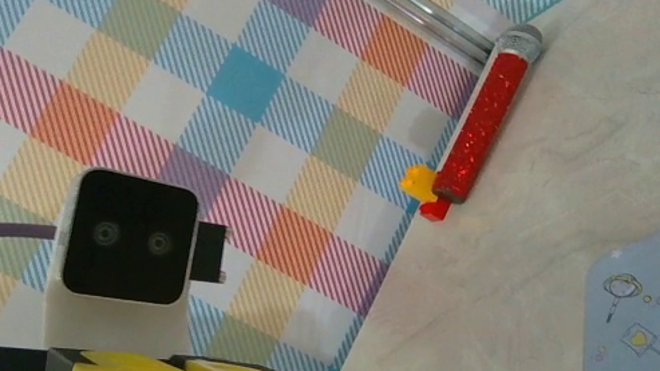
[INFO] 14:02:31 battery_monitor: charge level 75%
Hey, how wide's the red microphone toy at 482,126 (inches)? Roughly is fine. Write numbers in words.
Two inches.
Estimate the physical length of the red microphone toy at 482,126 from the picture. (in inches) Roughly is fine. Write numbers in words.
Ten inches.
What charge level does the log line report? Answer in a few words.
75%
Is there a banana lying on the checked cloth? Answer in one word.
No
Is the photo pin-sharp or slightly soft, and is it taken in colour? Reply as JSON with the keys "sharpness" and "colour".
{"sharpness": "slightly soft", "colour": true}
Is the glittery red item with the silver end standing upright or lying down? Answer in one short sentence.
It is lying down.
